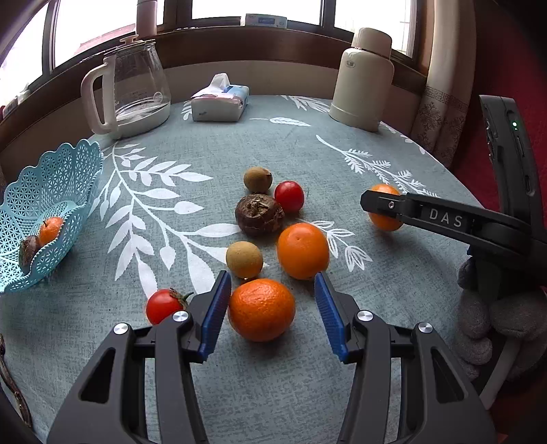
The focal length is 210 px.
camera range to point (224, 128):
0.316 meters
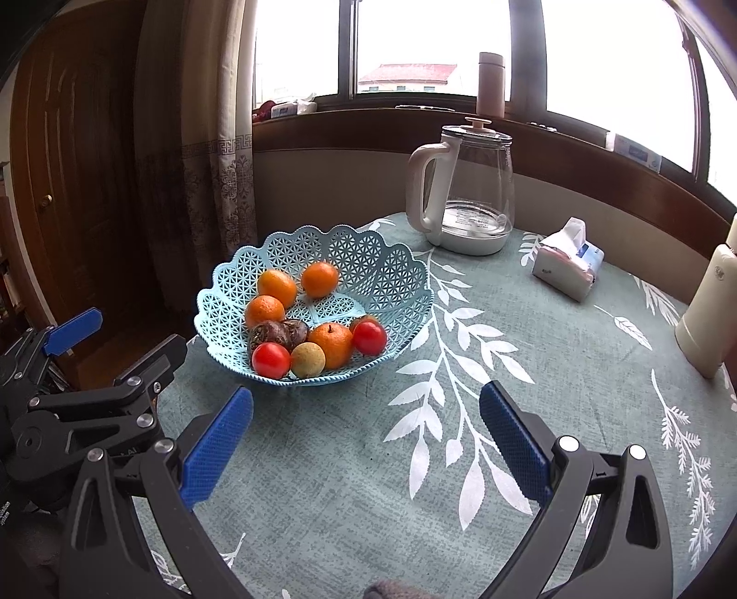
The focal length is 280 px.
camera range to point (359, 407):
0.215 meters
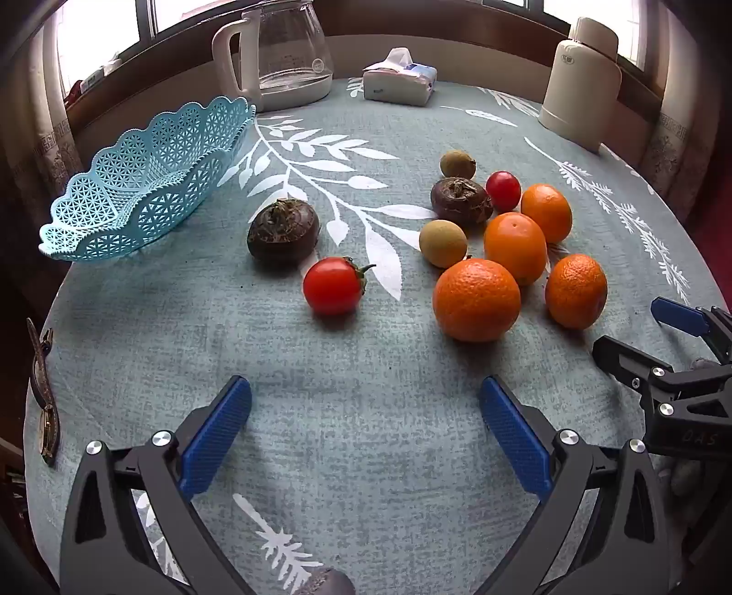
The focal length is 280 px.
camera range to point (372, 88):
0.321 meters
